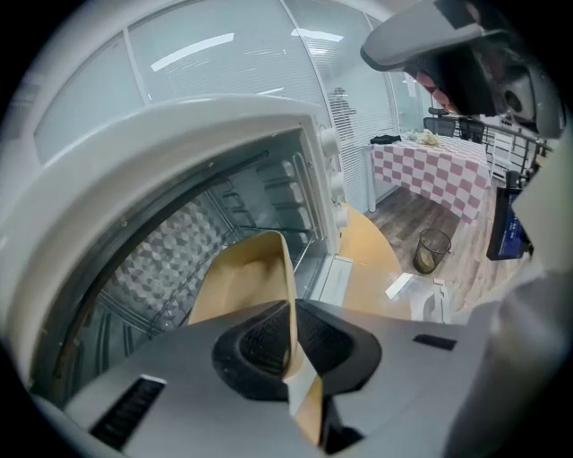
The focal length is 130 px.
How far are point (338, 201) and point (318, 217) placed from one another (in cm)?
5.5

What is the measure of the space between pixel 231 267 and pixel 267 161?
0.166 m

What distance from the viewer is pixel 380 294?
7.30 inches

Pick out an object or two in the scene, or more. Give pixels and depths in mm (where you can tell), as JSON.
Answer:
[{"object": "microwave", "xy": [180, 126], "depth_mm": 31}, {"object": "wire rack", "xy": [171, 310]}, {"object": "container", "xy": [243, 278]}]

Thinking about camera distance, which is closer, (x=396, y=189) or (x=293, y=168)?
(x=293, y=168)

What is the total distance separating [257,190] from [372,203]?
5.116 ft

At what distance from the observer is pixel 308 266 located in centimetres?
26.0

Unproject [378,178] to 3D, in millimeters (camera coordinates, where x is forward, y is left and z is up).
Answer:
(1077, -831, 483)

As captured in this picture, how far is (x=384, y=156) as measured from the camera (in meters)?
0.899

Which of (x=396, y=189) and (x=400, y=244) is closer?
(x=400, y=244)

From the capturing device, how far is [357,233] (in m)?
0.308

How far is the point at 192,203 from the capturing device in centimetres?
24.9

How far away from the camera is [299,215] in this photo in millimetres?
212

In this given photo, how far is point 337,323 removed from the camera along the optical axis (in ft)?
0.221

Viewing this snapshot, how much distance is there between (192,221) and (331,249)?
28.7cm

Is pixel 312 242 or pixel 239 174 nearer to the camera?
pixel 239 174

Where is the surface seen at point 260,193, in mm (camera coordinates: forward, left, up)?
(219, 47, 61)

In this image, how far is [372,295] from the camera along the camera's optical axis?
0.622ft
